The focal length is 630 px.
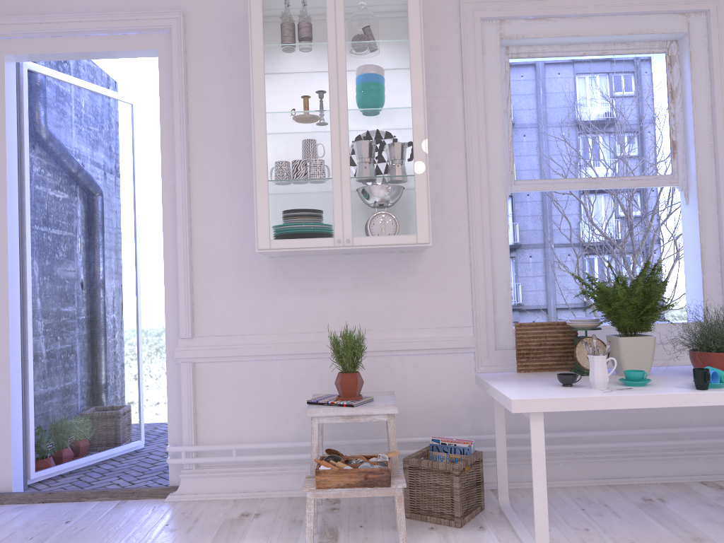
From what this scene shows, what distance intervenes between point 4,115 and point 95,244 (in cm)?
94

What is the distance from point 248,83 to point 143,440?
2511mm

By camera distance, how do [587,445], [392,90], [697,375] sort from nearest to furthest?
[697,375]
[392,90]
[587,445]

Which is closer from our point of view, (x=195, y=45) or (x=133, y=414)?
(x=195, y=45)

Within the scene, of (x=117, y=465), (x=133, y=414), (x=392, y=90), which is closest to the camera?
(x=392, y=90)

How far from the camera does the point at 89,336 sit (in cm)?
394

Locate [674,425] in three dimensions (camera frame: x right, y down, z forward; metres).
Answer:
(1.63, 0.81, 3.28)

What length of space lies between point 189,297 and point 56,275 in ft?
3.45

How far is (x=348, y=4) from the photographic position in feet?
9.70

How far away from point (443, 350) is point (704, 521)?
53.8 inches

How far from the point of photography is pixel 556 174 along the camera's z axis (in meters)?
3.48

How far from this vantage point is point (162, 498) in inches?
128

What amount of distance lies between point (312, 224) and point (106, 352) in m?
1.96

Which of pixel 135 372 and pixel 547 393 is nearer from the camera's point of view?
pixel 547 393

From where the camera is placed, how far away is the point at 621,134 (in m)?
3.48

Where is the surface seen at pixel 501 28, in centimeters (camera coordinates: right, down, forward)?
(76, -131, 339)

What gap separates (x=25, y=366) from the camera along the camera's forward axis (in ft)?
11.6

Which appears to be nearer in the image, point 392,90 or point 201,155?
point 392,90

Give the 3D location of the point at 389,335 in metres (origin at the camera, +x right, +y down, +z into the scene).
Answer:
(0.14, 0.34, 3.29)

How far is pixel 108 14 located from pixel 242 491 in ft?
8.50

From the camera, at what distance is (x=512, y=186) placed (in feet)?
11.3

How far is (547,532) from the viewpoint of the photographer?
230 centimetres

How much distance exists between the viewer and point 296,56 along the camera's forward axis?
295 centimetres
